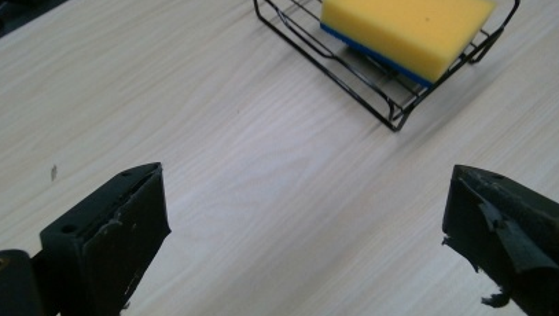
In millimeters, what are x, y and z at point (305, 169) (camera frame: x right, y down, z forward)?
(22, 10, 252)

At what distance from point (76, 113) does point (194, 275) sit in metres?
0.209

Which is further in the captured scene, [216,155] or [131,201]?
[216,155]

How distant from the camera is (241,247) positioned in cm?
23.2

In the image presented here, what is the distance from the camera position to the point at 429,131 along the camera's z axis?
0.257 m

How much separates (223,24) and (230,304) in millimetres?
281

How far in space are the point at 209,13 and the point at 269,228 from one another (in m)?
0.254

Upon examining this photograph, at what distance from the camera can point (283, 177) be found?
0.825 ft

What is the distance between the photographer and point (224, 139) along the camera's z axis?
10.69 inches

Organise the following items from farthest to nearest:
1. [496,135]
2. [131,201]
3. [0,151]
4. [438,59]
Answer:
[0,151] → [496,135] → [438,59] → [131,201]

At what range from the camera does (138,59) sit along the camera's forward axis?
321mm

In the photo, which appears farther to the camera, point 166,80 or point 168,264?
point 166,80

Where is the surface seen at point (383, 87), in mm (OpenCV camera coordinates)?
(97, -66, 278)

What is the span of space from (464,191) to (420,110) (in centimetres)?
20.2

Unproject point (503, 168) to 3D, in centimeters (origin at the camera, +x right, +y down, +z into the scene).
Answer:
(17.9, 0.8, 23.7)

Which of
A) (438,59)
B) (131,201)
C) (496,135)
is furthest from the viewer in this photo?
(496,135)

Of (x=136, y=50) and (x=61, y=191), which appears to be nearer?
(x=61, y=191)

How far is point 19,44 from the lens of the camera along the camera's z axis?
1.141 ft

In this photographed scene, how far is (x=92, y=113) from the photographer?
29.7 cm

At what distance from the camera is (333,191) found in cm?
24.3

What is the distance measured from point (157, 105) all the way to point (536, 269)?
0.300m

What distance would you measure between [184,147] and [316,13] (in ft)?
0.660

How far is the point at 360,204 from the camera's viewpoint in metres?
0.236
